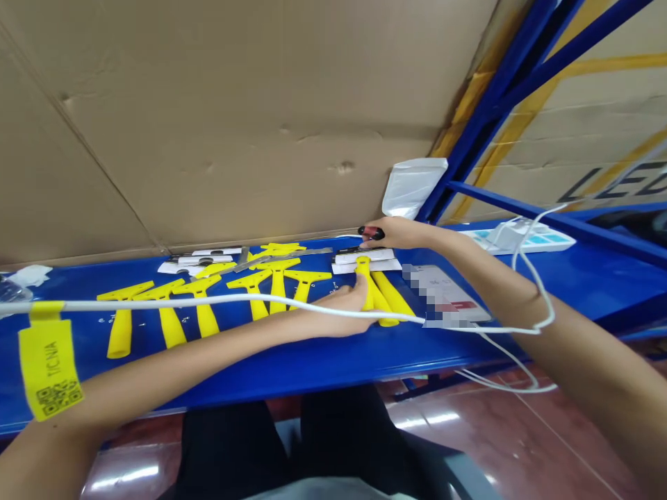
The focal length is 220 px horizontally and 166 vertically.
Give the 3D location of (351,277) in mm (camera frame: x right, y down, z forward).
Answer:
(33, 75, 485)

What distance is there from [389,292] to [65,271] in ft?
2.424

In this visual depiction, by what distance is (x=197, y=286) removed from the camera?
0.388 m

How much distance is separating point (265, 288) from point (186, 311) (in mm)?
157

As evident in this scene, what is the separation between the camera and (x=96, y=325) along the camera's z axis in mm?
283

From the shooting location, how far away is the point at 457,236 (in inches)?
15.67

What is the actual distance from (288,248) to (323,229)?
11.8 centimetres

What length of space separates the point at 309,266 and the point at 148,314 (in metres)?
0.340

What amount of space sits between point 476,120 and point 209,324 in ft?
2.145

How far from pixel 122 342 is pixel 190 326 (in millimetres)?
103

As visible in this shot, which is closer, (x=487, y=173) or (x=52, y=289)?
(x=52, y=289)

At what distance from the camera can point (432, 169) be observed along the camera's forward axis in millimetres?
517

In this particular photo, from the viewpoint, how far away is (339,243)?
585 millimetres

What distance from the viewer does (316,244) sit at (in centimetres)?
56.8

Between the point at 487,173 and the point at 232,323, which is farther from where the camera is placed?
the point at 487,173

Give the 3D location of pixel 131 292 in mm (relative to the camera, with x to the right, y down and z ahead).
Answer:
(-395, 113, 348)

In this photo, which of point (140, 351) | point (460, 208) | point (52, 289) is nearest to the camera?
point (140, 351)

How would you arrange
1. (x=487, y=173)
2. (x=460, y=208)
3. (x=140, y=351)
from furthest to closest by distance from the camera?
(x=460, y=208), (x=487, y=173), (x=140, y=351)

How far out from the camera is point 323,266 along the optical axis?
1.630 feet

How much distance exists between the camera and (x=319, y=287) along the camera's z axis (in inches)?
17.46

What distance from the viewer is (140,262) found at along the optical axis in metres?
0.434

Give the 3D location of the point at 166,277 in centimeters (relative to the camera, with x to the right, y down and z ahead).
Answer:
(-36.1, 8.1, 40.3)
